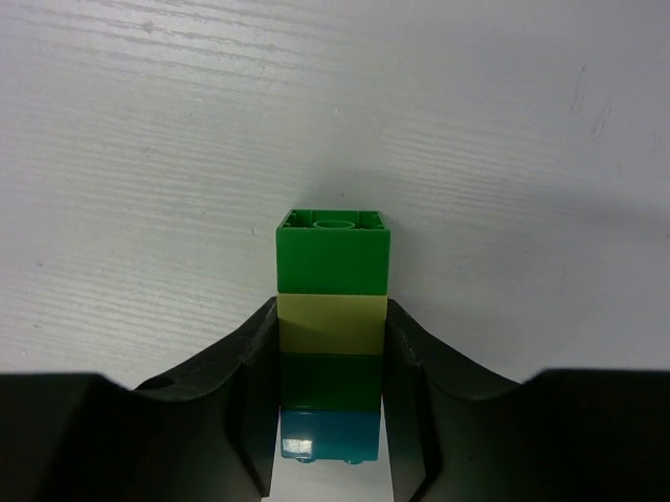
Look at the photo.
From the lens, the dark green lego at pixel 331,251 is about 11 centimetres away.
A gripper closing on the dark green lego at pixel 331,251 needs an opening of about 3 centimetres.
